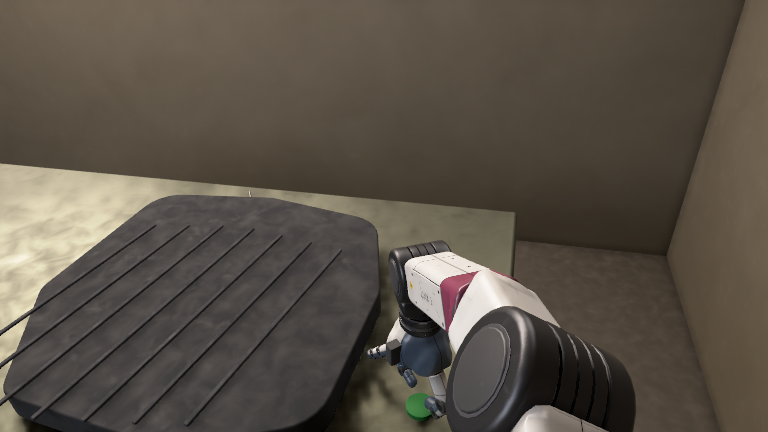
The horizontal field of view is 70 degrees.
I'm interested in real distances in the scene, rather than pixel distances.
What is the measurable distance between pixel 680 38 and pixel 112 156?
2.52 m

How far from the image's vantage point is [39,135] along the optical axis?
275.8cm

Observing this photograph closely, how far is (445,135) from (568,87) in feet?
1.65

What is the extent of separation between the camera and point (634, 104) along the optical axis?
78.79 inches

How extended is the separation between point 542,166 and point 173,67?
161.8 centimetres

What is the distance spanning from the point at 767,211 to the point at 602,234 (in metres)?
0.87

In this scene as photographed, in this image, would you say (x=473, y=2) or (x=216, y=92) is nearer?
(x=473, y=2)

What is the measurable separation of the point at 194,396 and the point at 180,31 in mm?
1883

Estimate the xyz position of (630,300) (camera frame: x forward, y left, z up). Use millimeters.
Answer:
(2086, -938, -322)

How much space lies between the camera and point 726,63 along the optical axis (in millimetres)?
1853

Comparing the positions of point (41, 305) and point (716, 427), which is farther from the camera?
point (716, 427)

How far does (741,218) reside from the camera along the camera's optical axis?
161.4cm

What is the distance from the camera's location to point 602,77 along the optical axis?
197.6 cm

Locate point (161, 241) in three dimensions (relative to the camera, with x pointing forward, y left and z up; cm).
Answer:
(112.2, 45.5, -5.2)

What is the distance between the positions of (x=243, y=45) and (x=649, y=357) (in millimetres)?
1918

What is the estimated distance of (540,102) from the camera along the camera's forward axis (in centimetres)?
207.8

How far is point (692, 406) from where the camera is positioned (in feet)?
5.52

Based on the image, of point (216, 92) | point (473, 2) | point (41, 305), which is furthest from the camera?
point (216, 92)

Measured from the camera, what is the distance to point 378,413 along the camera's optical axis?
0.81 metres

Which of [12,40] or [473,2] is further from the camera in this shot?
[12,40]

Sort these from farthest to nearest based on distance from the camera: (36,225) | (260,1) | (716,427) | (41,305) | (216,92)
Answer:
1. (216,92)
2. (260,1)
3. (716,427)
4. (36,225)
5. (41,305)

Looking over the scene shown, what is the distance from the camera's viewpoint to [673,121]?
78.80 inches

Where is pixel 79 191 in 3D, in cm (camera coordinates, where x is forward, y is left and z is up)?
(141.1, 78.4, 6.3)
